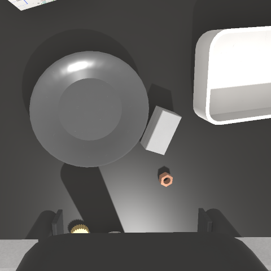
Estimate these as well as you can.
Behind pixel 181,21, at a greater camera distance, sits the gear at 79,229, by 2.2 inches.
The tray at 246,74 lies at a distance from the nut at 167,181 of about 8.1 inches.
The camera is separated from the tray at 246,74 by 15.6 inches.
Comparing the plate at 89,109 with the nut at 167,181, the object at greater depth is the nut.
